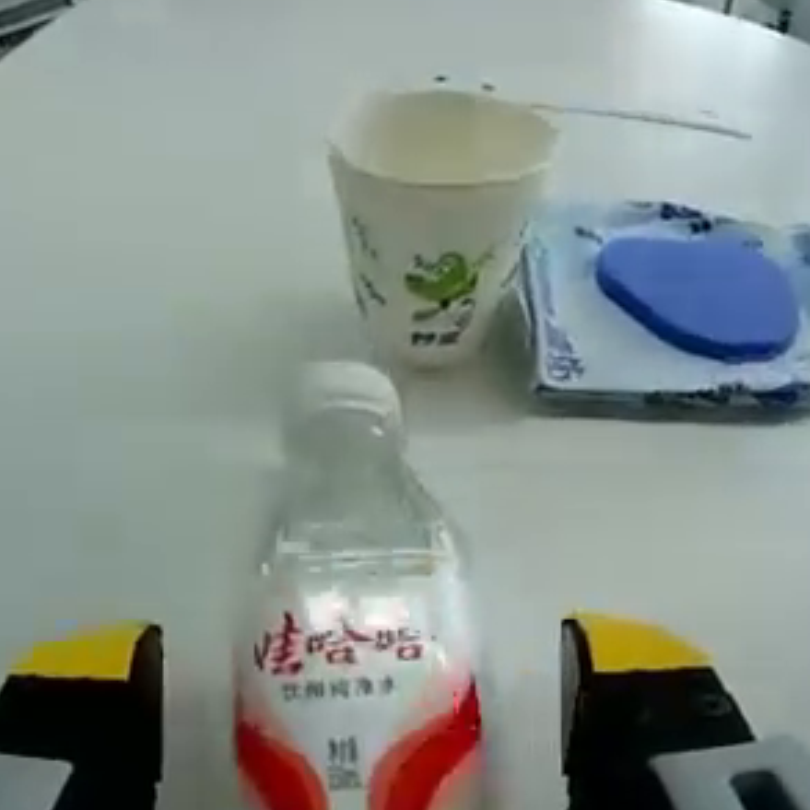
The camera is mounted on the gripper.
Input: A robot must accept the correct claim about distance to the camera. Which does it accept: the paper cup is nearer or the bottle seen at (358, 722) is nearer?
Output: the bottle is nearer
Input: Does a band rising from the image's bottom edge touch the bottle seen at (358, 722) before it touches the paper cup?
Output: yes
